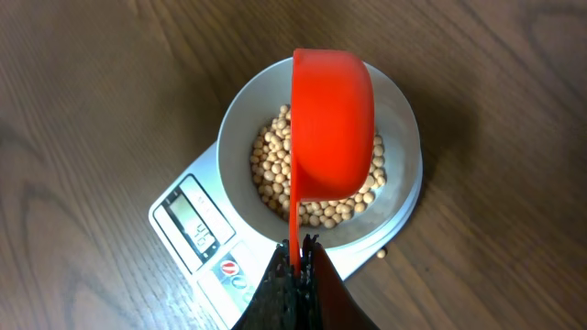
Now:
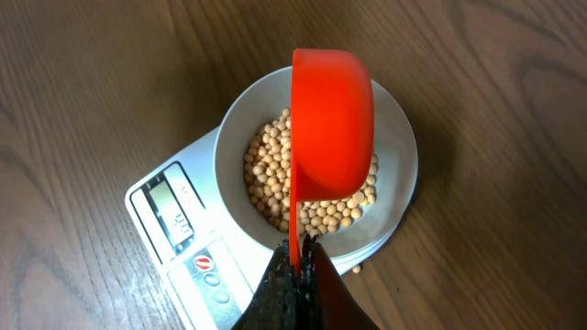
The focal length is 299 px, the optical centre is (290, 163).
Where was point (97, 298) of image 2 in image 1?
[139, 313]
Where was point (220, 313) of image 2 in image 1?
hidden
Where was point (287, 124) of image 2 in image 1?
[287, 120]
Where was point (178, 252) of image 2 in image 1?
[204, 260]
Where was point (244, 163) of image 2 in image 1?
[251, 165]
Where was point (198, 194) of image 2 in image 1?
[214, 202]
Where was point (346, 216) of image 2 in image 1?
[358, 202]
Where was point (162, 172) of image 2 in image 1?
[178, 186]
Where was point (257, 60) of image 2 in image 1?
[252, 63]
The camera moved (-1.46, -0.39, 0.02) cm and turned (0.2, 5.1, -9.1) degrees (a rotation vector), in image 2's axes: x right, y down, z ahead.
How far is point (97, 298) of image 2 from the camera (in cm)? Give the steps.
Match in image 1: (139, 313)
Lens distortion: small
Without the rotation = (139, 313) rotated by (-0.2, -5.1, 9.1) degrees = (80, 293)
Parallax in x = 80 − 97 = -17 px
Pixels from centre = 80 − 290 = -210 px
Depth = (focal length × move right − pixels from centre × move ahead) / parallax = (299 × (-1.46) − (-210) × 0.02) / (-17) = (-436.54 − (-4.2)) / (-17) = -432.34 / (-17) = 25.4 cm
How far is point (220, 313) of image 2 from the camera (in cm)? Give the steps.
Match in image 1: hidden, so can't triangulate
Depth ≈ 22.3 cm
